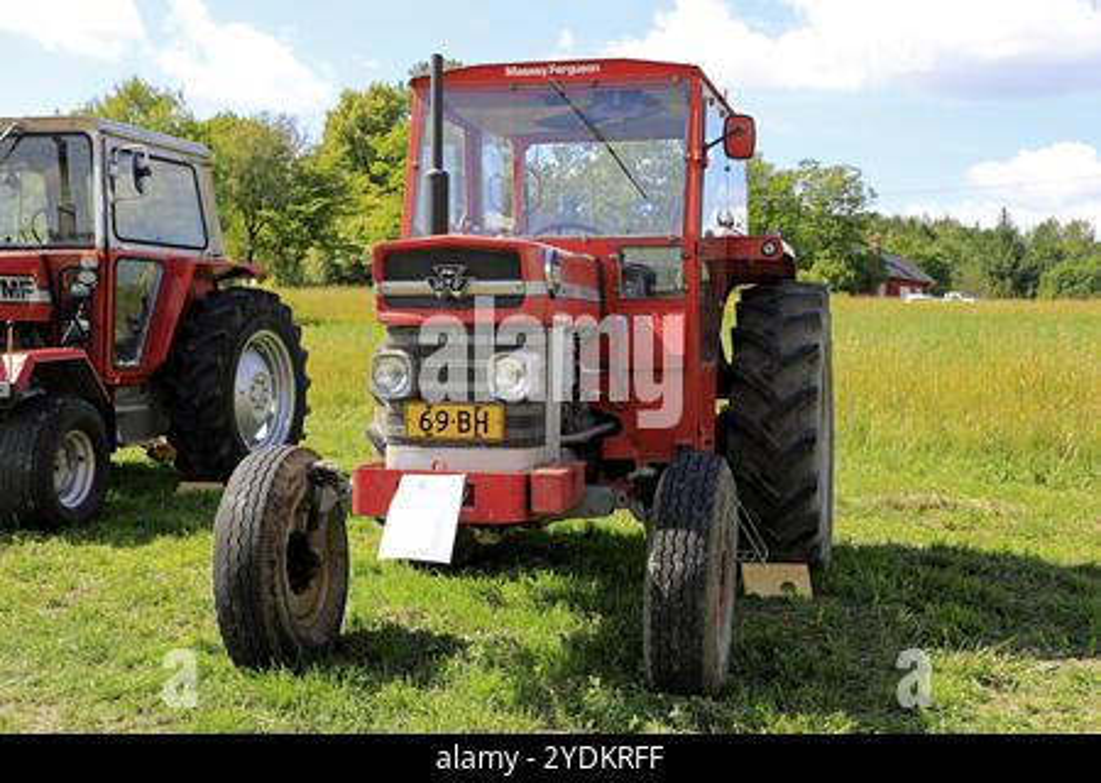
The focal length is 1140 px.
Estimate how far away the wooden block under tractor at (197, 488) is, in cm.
741.4
